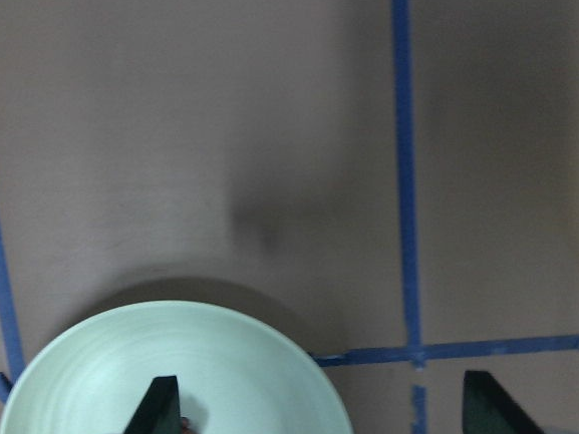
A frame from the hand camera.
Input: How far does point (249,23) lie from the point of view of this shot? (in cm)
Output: 26.0 cm.
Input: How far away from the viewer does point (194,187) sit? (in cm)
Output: 27.5 cm.
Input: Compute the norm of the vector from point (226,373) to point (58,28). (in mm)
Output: 219 mm.
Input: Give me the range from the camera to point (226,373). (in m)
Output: 0.284 m.
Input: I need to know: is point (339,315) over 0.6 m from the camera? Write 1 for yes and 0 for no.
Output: 0
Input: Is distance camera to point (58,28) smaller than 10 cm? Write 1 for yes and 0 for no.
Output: 0
